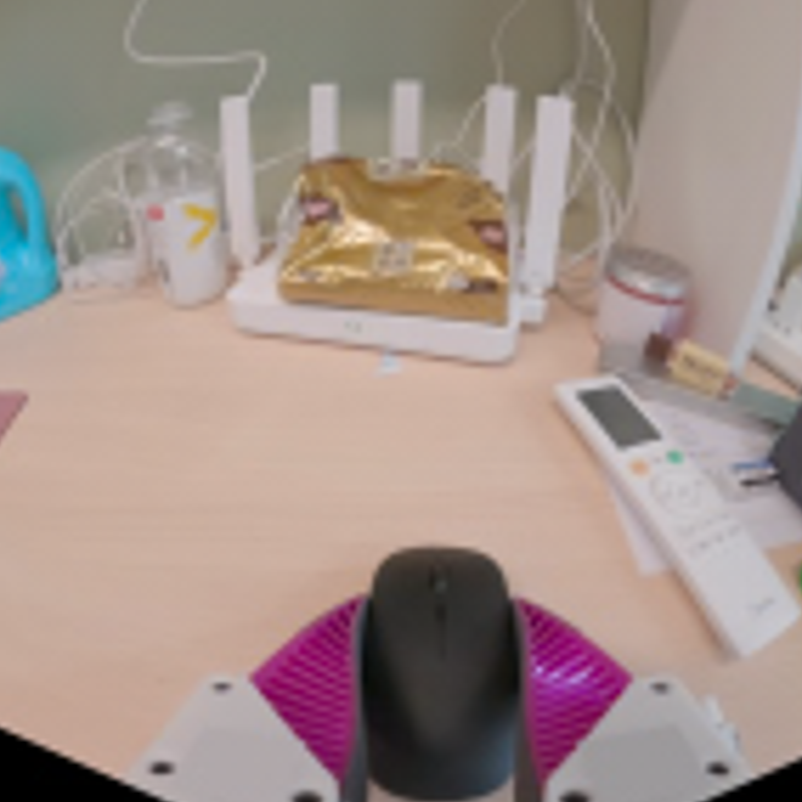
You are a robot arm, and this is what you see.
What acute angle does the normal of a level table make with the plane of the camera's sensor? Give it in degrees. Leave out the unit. 39
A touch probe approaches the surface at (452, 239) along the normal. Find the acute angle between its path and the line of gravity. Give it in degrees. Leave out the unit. 62
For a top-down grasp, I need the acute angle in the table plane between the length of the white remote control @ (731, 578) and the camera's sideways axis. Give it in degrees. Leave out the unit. 72
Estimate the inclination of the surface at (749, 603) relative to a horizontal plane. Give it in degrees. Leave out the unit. 3
